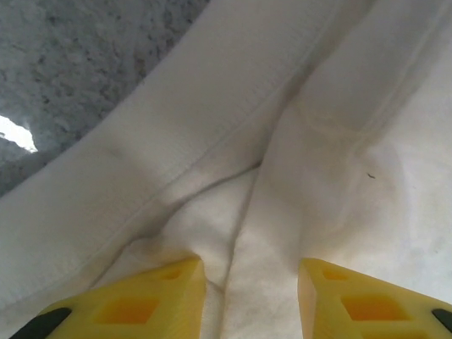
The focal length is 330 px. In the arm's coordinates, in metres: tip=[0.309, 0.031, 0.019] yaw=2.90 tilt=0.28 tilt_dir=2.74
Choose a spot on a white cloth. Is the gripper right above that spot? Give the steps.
White cloth: at (383, 176)
Spot straight below the gripper: (249, 274)
Gap right in the image ≈ 0.039 m
Gap up in the image ≈ 0.025 m
Image right, in the arm's axes = (cos(yaw), sin(yaw)) = (cos(2.90), sin(2.90)) = (-0.971, 0.239)
Image up, in the arm's axes = (-sin(yaw), cos(yaw)) = (-0.239, -0.971)
Move = gap right · image right + gap up · image up = 0.039 · (-0.971, 0.239) + 0.025 · (-0.239, -0.971) = (-0.044, -0.015) m
New position = tip + move = (0.309, 0.031) + (-0.044, -0.015) = (0.265, 0.016) m
Length of the move = √((-0.044)² + (-0.015)²) = 0.046 m
Lined up (within 0.02 m)? 0.046 ≥ 0.02, so no
